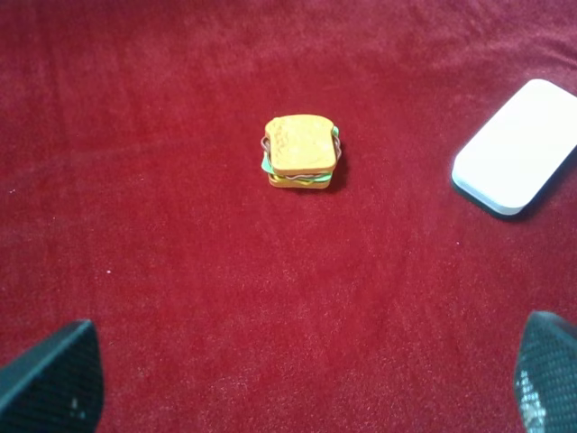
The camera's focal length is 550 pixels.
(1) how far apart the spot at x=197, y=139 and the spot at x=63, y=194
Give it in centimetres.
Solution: Just about 10.4 cm.
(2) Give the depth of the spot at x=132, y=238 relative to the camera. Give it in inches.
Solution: The camera is 14.8 in from the spot at x=132, y=238.
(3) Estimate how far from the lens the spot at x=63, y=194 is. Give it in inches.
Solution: Maybe 15.5 in.
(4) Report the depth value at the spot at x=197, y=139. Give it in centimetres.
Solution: It's roughly 41.9 cm from the lens.
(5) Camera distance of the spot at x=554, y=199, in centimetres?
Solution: Looks like 38.7 cm.
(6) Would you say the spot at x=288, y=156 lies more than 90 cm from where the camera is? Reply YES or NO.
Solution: NO
